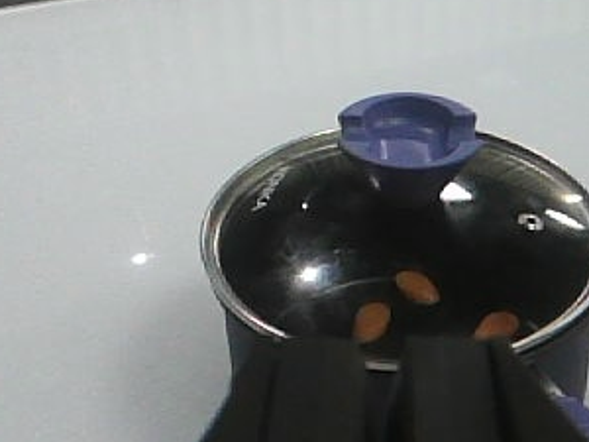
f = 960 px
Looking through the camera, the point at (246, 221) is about 412 millimeters away.
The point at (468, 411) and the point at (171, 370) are 387 millimeters apart.
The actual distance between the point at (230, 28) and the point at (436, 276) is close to 480 millimeters.
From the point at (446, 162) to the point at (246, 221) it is 94 millimeters.
